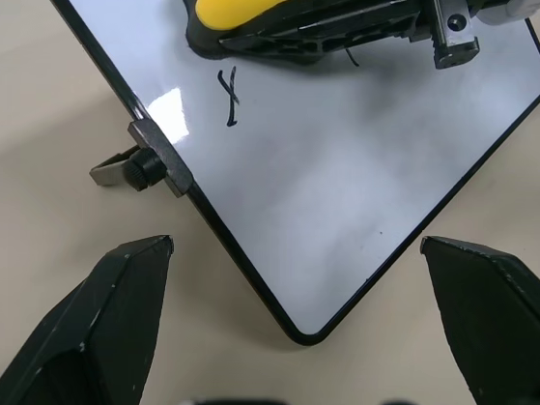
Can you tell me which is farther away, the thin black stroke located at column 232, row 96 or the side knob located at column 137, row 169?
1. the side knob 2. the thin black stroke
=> 2
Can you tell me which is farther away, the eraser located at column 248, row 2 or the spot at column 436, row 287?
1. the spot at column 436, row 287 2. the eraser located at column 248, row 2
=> 2
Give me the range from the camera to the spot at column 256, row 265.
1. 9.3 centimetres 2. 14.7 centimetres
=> 2
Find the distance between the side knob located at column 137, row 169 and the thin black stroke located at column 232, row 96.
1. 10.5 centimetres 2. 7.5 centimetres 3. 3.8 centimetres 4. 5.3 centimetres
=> 4
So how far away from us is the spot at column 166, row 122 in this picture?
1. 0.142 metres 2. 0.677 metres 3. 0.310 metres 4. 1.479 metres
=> 1
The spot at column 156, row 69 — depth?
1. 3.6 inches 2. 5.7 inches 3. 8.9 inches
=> 2
